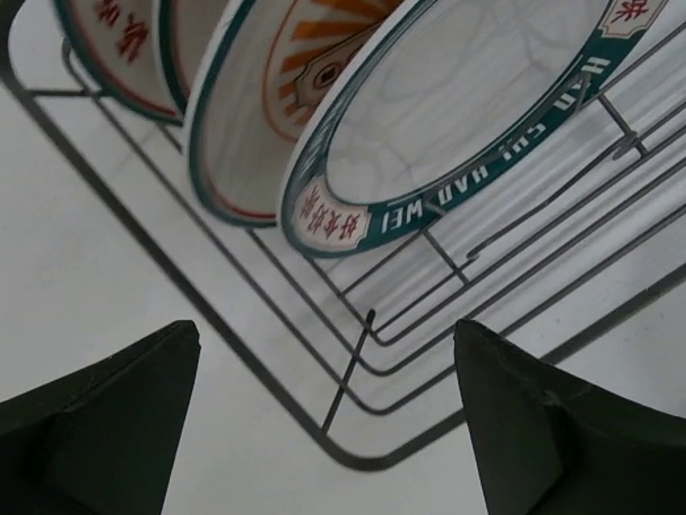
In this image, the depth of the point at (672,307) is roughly 29cm.
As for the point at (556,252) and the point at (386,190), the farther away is the point at (556,252).
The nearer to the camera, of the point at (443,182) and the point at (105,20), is the point at (105,20).
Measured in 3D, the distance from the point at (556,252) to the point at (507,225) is 3cm.
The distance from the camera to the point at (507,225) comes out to 30cm.
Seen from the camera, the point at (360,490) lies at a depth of 35cm.
